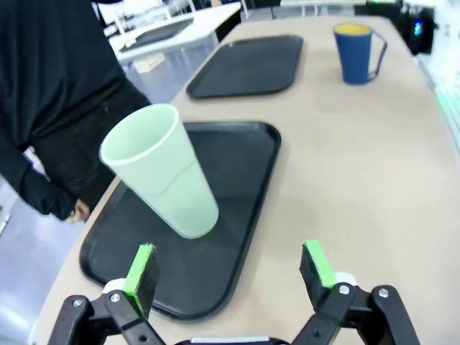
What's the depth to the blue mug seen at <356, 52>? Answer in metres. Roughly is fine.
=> From the lens, the blue mug seen at <356, 52> is about 0.41 metres away.
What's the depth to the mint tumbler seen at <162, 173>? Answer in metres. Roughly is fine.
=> From the lens, the mint tumbler seen at <162, 173> is about 0.23 metres away.
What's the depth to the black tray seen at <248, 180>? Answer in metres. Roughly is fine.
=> From the lens, the black tray seen at <248, 180> is about 0.37 metres away.
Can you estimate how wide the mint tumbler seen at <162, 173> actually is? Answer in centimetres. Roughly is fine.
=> Width-wise, the mint tumbler seen at <162, 173> comes in at 8 centimetres.
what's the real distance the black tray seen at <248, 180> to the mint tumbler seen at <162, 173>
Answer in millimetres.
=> In the real scene, the black tray seen at <248, 180> and the mint tumbler seen at <162, 173> are separated by 166 millimetres, point to point.
